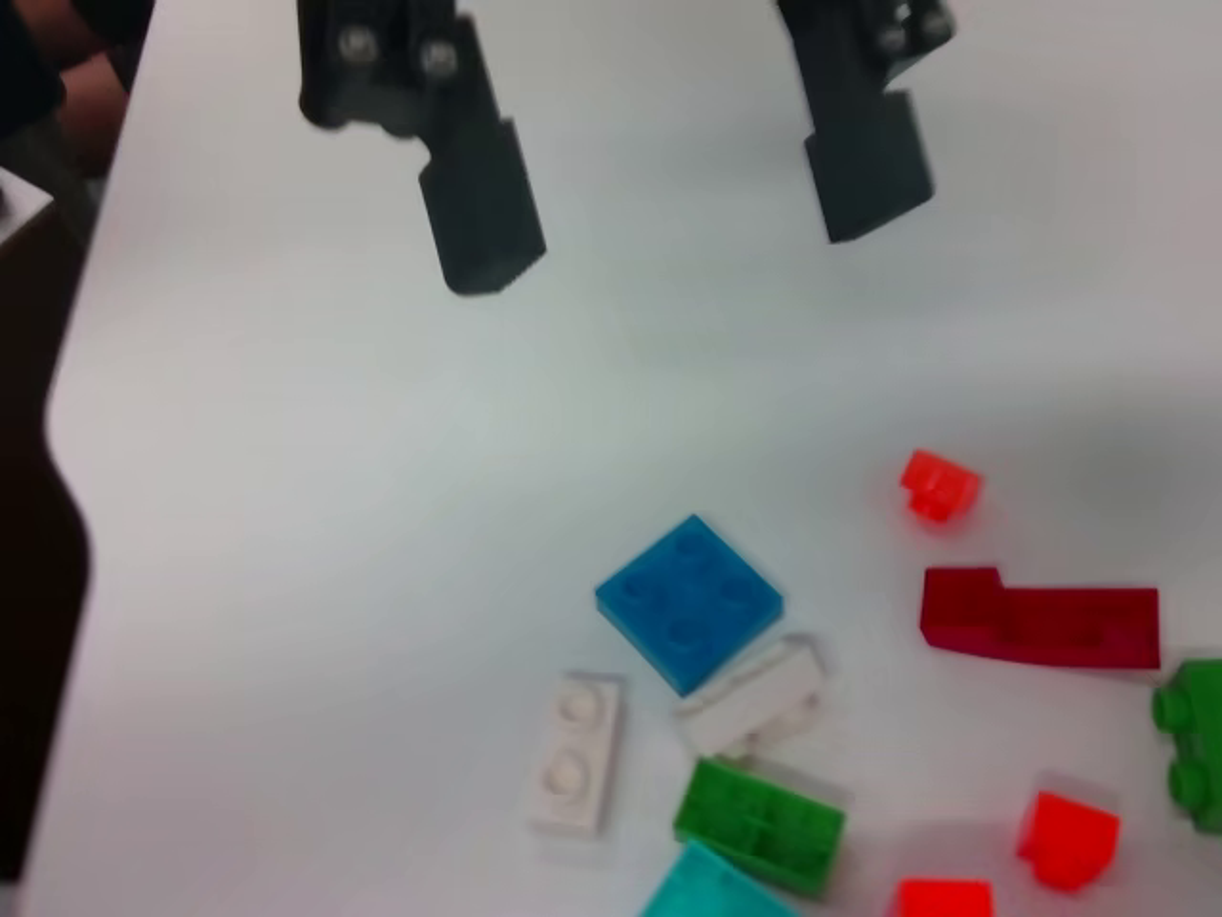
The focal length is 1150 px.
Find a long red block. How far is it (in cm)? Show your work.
Location: (1075, 629)
Edge pixels: (1037, 664), (1046, 588)
Apparent size = √((1046 − 1037)² + (664 − 588)²) = 77 px
Actual size ≈ 1.7 cm
Distance = focal length × actual size / apparent size = 1150 × 1.7 / 77 = 25.4 cm
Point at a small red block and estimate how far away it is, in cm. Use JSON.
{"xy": [1072, 839], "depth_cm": 22.4}
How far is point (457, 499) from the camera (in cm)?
29.5
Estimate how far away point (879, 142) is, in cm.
21.9
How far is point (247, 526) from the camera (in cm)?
29.7
